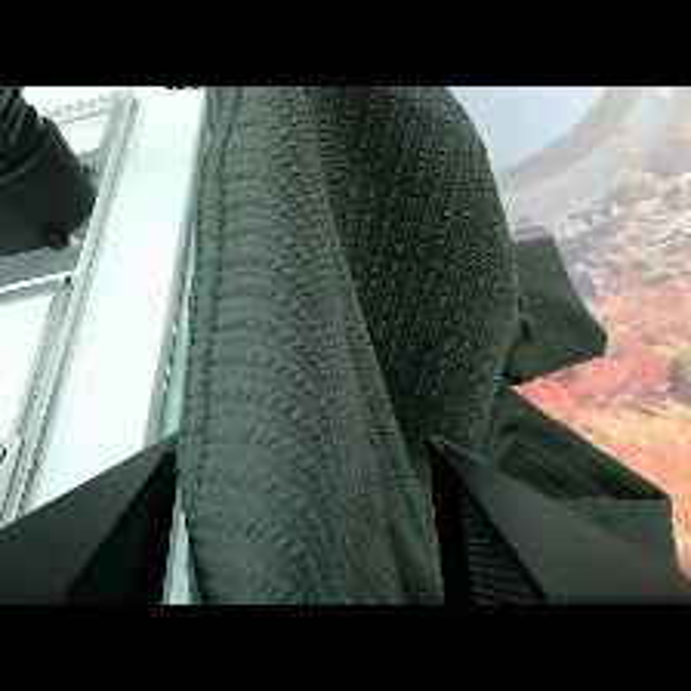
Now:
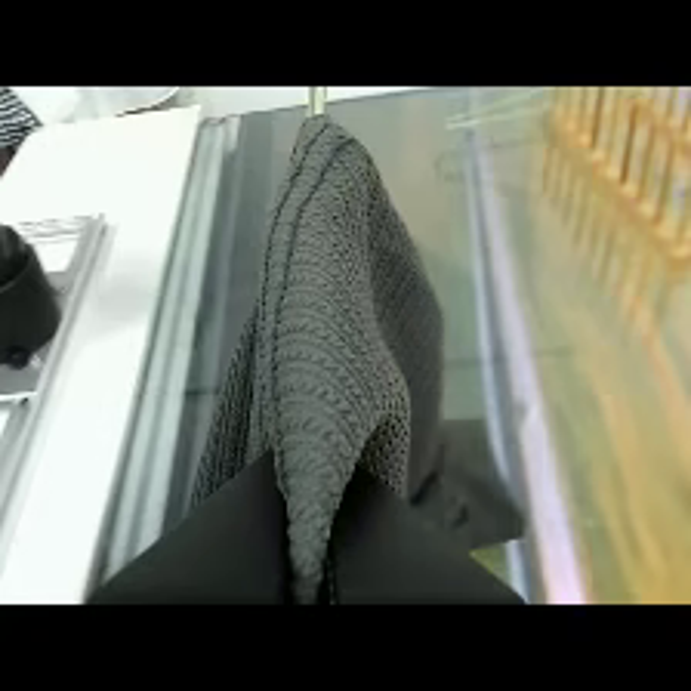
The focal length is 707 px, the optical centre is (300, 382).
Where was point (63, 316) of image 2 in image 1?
[99, 192]
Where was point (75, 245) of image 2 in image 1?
[106, 123]
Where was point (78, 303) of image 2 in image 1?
[115, 178]
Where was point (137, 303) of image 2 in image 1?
[172, 170]
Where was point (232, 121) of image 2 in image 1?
out of view
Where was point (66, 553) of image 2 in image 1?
[118, 420]
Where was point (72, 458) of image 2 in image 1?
[118, 329]
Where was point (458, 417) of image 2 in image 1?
[521, 234]
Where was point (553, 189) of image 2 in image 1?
out of view
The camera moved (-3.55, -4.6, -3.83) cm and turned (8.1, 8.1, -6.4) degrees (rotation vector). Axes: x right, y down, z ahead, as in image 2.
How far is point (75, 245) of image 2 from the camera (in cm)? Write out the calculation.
In image 1: (106, 123)
Lens distortion: small
Without the rotation = (106, 123) rotated by (-8.1, -8.1, 6.4) degrees = (30, 197)
Disparity in y = 197 − 245 = -48 px
Pixels from centre = 197 − 382 = -185 px
Depth = (focal length × move down − pixels from centre × move ahead) ÷ disparity = (707 × (-4.6) − (-185) × (-3.83)) ÷ (-48) = (-3252.2 − 708.55) ÷ (-48) = -3960.75 ÷ (-48) = 82.5 cm
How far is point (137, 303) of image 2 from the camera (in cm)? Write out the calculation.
In image 1: (172, 170)
Lens distortion: small
Without the rotation = (172, 170) rotated by (-8.1, -8.1, 6.4) degrees = (91, 252)
Disparity in y = 252 − 303 = -51 px
Pixels from centre = 252 − 382 = -130 px
Depth = (focal length × move down − pixels from centre × move ahead) ÷ disparity = (707 × (-4.6) − (-130) × (-3.83)) ÷ (-51) = (-3252.2 − 497.9) ÷ (-51) = -3750.1 ÷ (-51) = 73.5 cm
